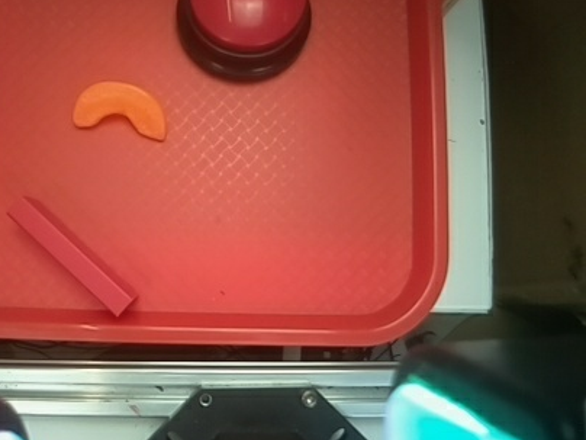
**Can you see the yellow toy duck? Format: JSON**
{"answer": false}

**Find the depth of the red dome button. Measure in cm. Roughly is fine. Format: JSON**
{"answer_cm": 30}

**Tell me the distance from the viewpoint to the small orange crescent. Measure in cm. Roughly is fine. Format: JSON**
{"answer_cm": 30}

**What is the distance between the camera and the spot at (508, 23), in cm? Roughly is fine. Format: JSON**
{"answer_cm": 37}

**Point to a red tray. Format: JSON**
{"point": [354, 260]}

**Find the red rectangular block. Give the pixel, then the depth in cm. Format: JSON**
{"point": [70, 254], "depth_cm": 27}

**Depth reading at the spot at (559, 182), in cm? Roughly is fine. Format: JSON**
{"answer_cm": 36}

